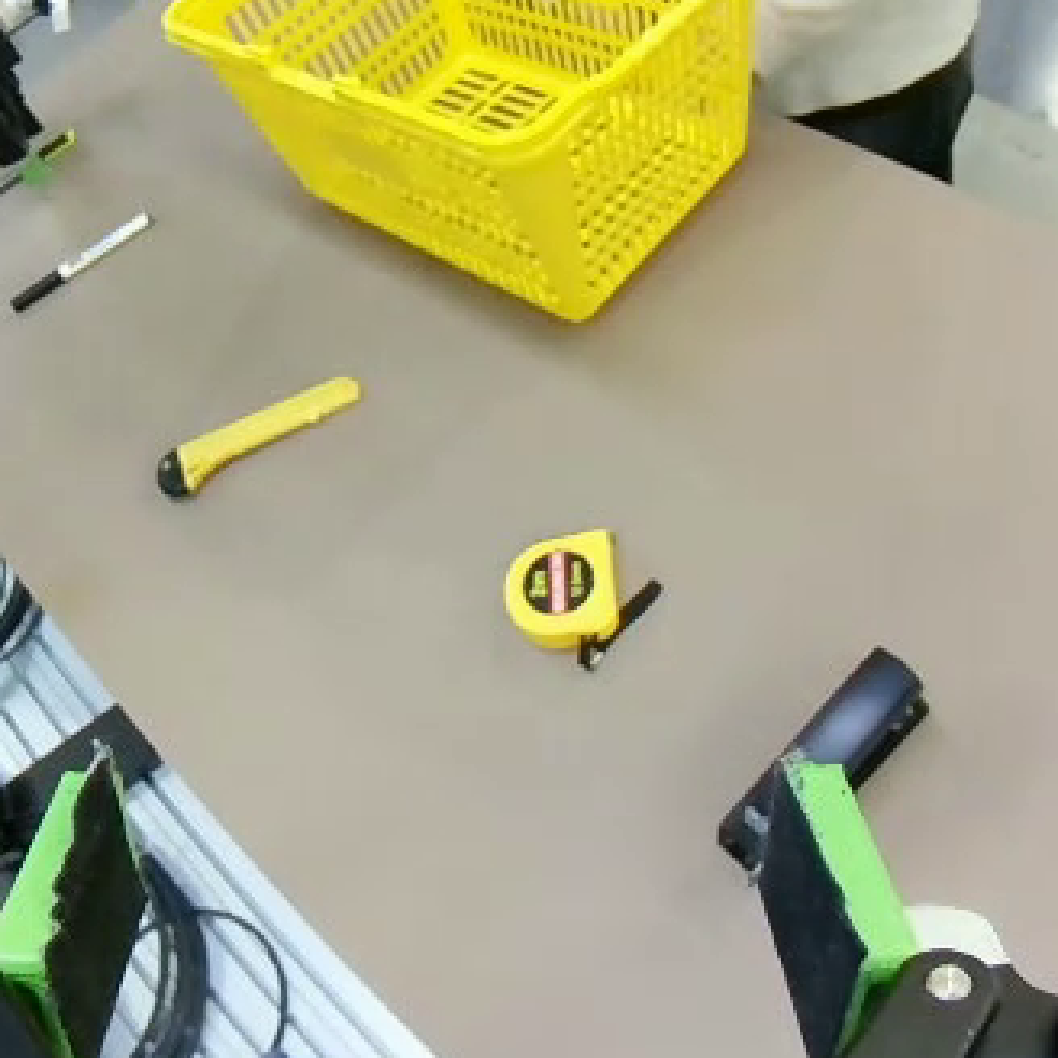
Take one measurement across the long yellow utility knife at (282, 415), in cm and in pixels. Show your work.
Actual size ≈ 14.2 cm
Edge pixels: (159, 484), (351, 378)
Apparent size = √((351 − 159)² + (484 − 378)²) = 219 px
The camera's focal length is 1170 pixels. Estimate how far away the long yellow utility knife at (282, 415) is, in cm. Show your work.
Distance = focal length × actual size ÷ apparent size = 1170 × 14.2 ÷ 219 = 75.9 cm
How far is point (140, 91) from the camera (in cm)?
107.5
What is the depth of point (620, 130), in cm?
62.7
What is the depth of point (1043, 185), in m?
1.84
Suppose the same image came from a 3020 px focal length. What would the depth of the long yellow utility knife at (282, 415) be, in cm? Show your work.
Distance = focal length × actual size ÷ apparent size = 3020 × 14.2 ÷ 219 = 195.8 cm
